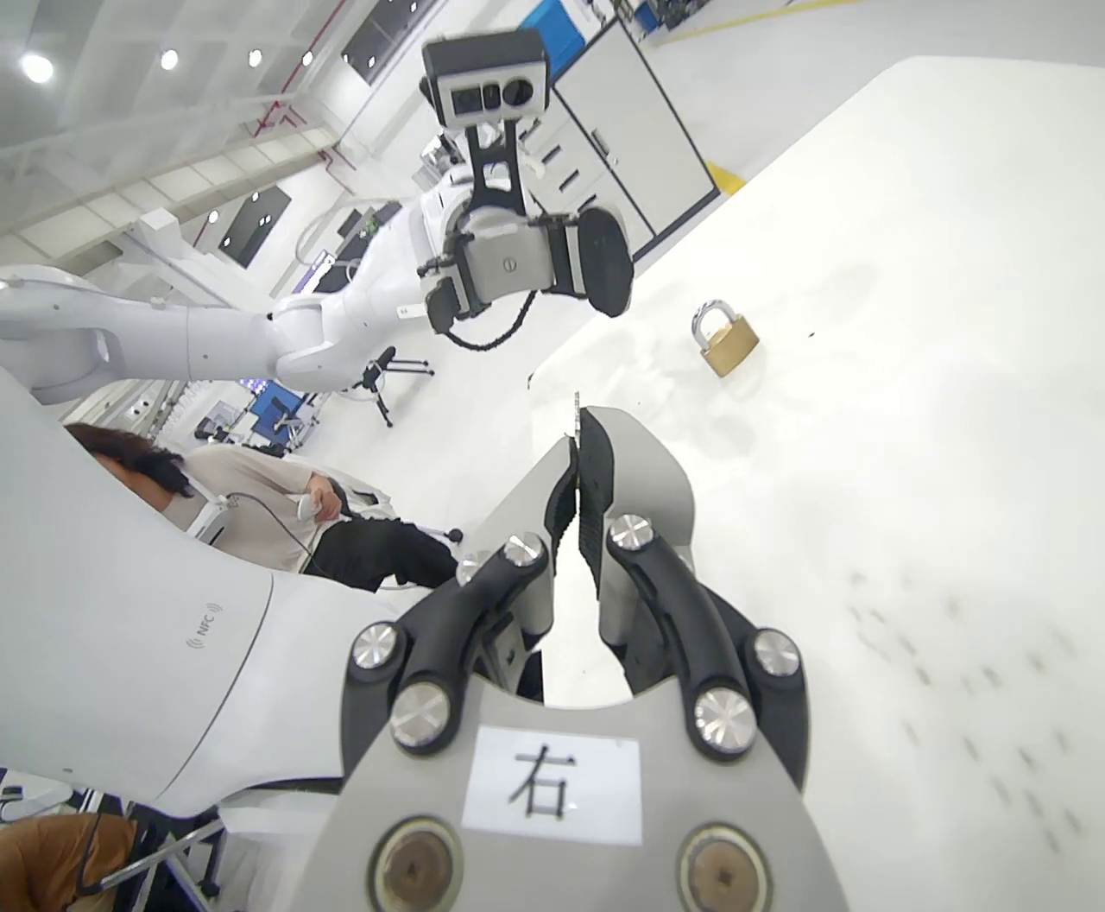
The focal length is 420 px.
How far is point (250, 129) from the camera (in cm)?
447.2
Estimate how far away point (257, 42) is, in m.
3.754
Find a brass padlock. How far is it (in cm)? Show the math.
Pixel: (735, 340)
Opposite edges: (701, 350), (743, 318)
Apparent size = √((743 − 701)² + (350 − 318)²) = 53 px
Actual size ≈ 4.1 cm
Depth = focal length × actual size ÷ apparent size = 420 × 4.1 ÷ 53 = 32.5 cm
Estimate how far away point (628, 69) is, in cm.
174.4
